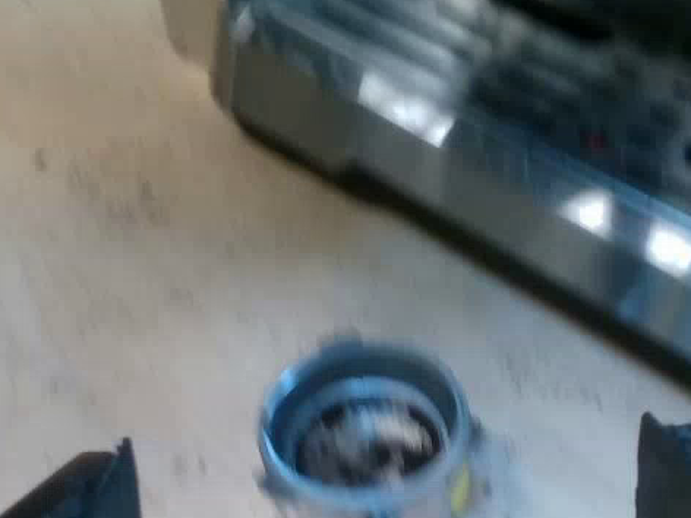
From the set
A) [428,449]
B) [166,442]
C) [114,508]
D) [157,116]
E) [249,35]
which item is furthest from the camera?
[157,116]

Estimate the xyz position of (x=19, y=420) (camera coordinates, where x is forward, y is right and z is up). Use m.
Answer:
(0.295, -0.106, -0.053)

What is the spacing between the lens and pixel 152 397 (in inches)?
11.80

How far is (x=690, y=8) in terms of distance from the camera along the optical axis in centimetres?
35.6

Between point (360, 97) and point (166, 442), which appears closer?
point (166, 442)

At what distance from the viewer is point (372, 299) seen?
328 mm

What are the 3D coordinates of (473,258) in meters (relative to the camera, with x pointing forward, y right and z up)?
(0.341, 0.049, 0.000)

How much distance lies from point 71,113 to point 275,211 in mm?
114

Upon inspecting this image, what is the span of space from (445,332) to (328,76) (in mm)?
105

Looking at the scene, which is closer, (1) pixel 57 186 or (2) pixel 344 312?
(2) pixel 344 312

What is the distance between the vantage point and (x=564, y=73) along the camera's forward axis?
0.331 metres

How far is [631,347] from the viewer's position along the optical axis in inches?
12.16

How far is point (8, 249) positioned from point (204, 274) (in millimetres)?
77

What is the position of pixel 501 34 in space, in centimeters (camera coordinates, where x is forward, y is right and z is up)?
(34.9, 6.0, 8.6)

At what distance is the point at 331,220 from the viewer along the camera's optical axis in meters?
0.358

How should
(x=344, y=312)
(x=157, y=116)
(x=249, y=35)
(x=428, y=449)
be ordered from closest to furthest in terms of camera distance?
(x=428, y=449) < (x=344, y=312) < (x=249, y=35) < (x=157, y=116)

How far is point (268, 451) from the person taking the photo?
241 mm

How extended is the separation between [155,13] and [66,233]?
158 mm

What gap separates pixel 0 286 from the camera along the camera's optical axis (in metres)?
0.337

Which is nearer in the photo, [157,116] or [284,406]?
[284,406]

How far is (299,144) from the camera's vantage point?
36.3 centimetres

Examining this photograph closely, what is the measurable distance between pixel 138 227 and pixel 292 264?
0.212 ft

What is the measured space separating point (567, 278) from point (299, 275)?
9.9 centimetres
